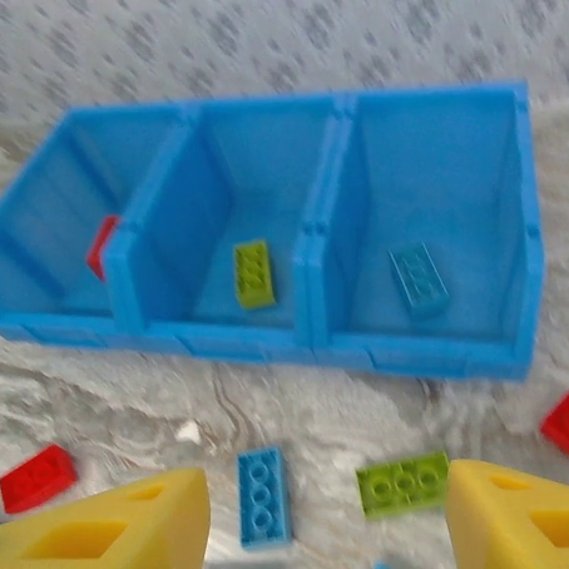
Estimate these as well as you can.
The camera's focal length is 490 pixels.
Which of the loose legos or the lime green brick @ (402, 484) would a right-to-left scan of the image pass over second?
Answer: the loose legos
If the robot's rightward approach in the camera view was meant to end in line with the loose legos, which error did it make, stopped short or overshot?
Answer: overshot
